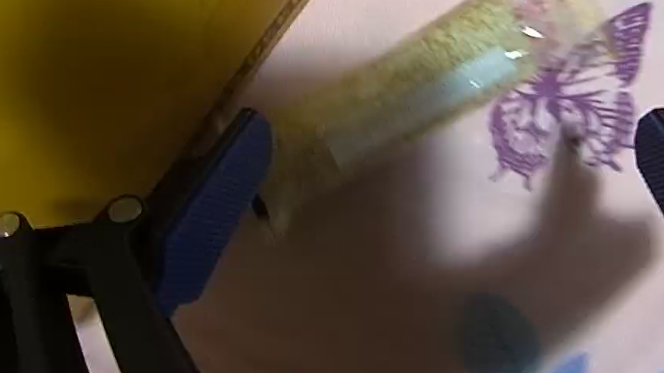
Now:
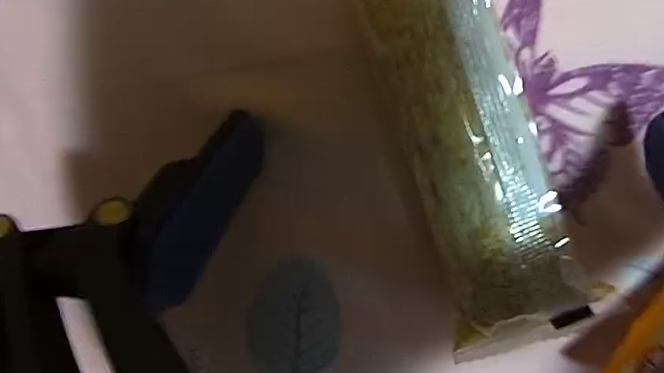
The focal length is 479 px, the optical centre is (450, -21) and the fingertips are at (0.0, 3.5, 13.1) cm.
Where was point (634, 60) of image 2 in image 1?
[603, 20]
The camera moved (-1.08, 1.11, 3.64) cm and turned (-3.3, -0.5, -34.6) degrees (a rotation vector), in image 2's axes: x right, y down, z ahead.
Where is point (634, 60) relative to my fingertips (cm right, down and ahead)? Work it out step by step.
Same point in image 1: (603, 20)
Lens distortion: too large to triangulate
Estimated depth ≈ 12.3 cm
Right of the camera ≈ 5.0 cm
Down from the camera ≈ 2.2 cm
Offset = (right, down, depth) - fingertips = (5.0, 2.2, 12.3) - (0.0, 3.5, 13.1) = (5.0, -1.3, -0.8) cm
Between the fingers? no
